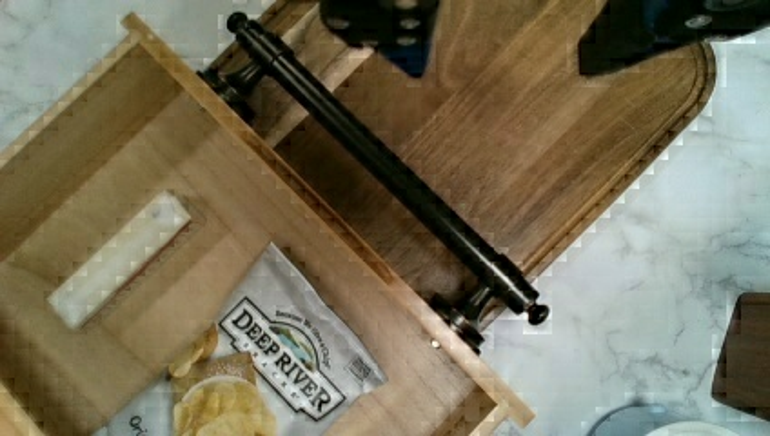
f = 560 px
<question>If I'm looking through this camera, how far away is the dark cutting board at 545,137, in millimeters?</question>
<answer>Depth: 447 mm.</answer>
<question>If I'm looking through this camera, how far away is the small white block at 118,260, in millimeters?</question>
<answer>Depth: 396 mm.</answer>
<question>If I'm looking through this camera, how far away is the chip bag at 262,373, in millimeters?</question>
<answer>Depth: 386 mm.</answer>
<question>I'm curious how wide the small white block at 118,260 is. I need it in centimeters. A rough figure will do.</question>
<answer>I'd put it at 3 cm.</answer>
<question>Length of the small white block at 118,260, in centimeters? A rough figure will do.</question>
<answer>I'd put the small white block at 118,260 at 11 cm.</answer>
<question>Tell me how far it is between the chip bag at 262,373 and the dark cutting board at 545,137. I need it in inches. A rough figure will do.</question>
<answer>Approximately 11 in.</answer>
